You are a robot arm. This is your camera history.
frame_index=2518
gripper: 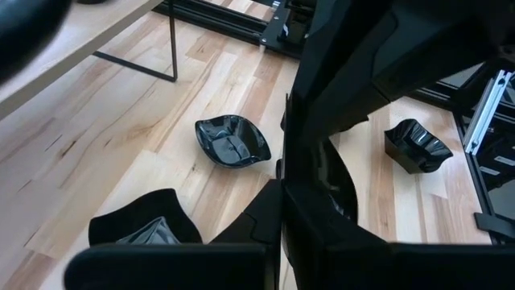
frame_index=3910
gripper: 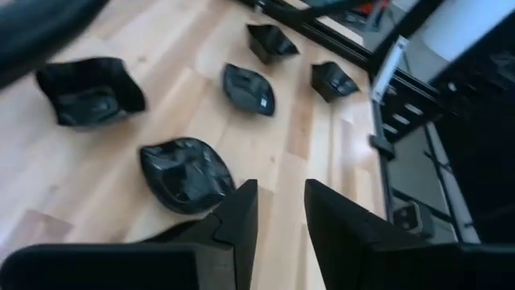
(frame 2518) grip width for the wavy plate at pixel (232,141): 8 cm
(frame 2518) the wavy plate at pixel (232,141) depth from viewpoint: 36 cm
